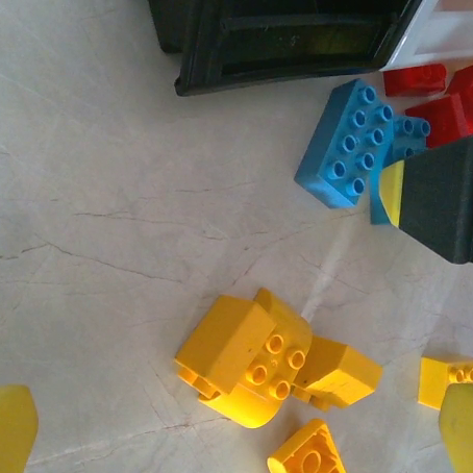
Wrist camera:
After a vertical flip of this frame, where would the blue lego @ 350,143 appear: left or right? Right
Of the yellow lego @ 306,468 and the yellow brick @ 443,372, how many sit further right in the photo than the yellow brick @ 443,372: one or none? None
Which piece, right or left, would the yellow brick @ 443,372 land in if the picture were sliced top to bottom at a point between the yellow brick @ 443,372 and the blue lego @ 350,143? Right
